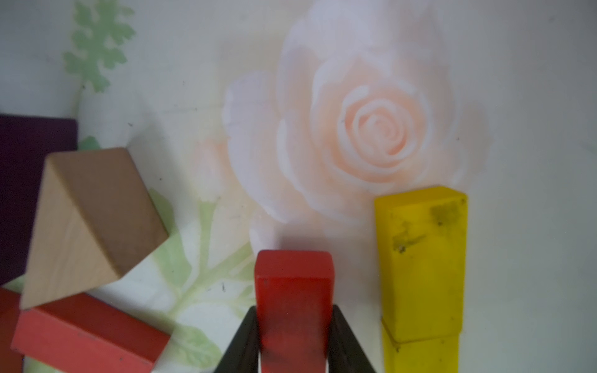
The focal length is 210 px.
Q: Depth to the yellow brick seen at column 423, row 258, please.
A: 8.3 centimeters or so.
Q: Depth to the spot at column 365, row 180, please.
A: 9.1 centimeters or so.
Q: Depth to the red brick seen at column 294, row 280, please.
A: 7.6 centimeters or so.
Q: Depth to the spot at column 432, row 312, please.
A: 9.0 centimeters or so.
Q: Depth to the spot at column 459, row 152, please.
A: 8.8 centimeters or so.
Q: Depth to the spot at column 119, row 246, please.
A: 7.7 centimeters or so.
